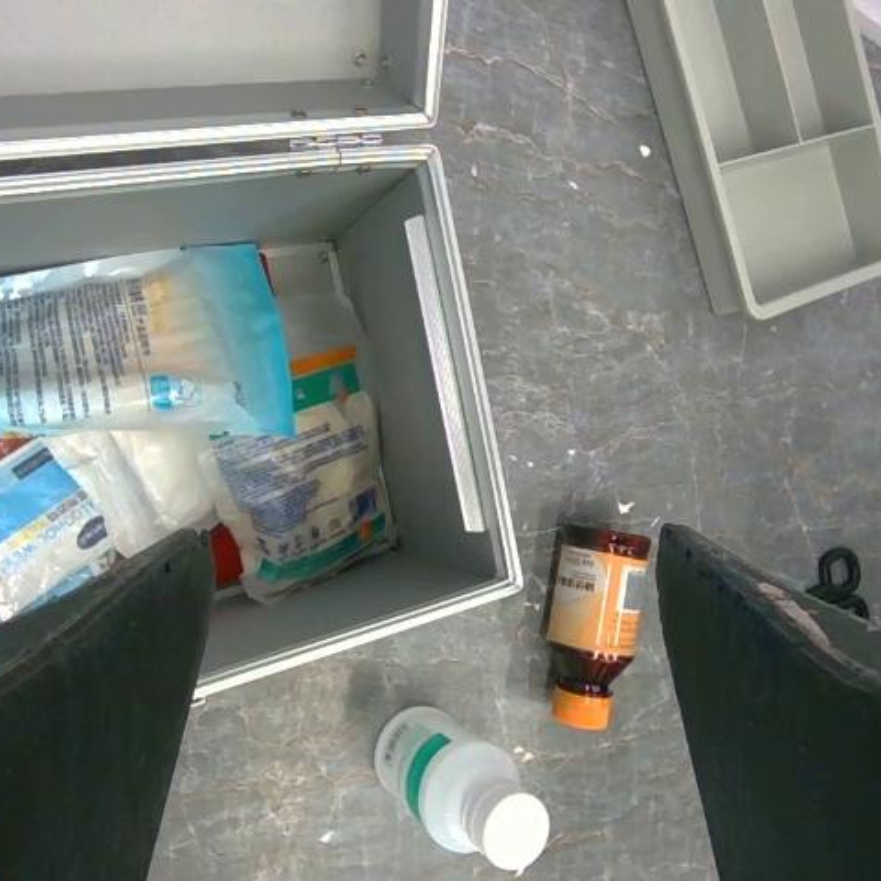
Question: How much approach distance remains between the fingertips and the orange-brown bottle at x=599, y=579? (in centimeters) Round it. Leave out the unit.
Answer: 11

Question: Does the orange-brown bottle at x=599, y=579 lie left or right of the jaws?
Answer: right

